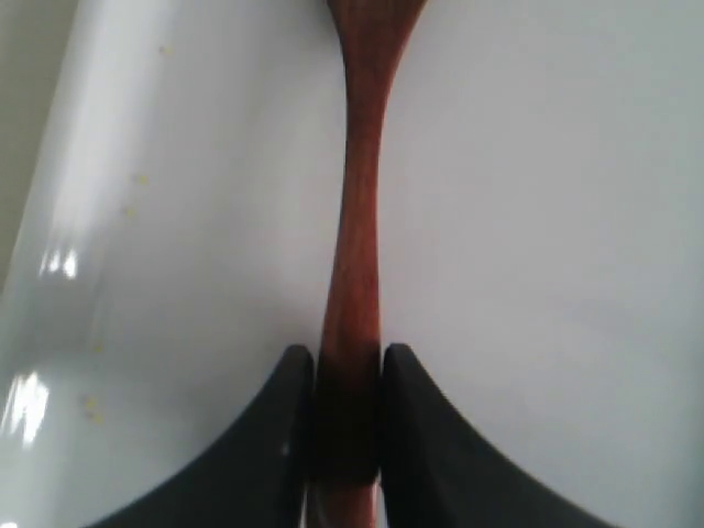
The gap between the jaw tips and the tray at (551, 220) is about 6.6 centimetres.
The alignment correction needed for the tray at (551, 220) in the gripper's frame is 5.2 centimetres right and 2.9 centimetres up.
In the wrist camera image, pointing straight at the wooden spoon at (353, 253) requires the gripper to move up.
